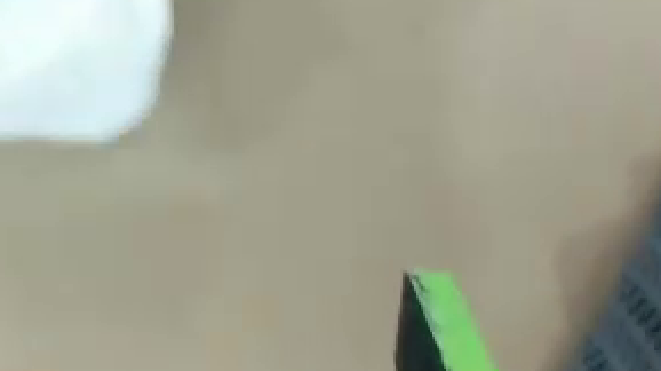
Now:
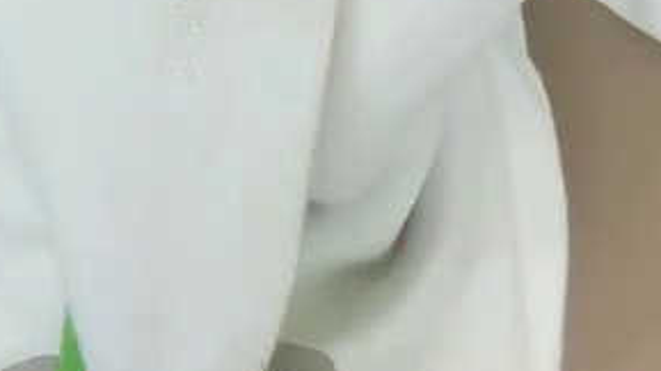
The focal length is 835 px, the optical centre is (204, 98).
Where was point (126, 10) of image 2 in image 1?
out of view
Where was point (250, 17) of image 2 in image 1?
out of view
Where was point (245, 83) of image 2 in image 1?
out of view
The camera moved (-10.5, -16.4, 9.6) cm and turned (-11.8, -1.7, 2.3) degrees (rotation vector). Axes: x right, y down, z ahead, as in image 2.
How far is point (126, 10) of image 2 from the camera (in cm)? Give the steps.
In image 1: out of view, so can't triangulate
Depth ≈ 10.8 cm
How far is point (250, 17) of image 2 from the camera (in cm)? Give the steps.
In image 1: out of view, so can't triangulate
Depth ≈ 11.0 cm
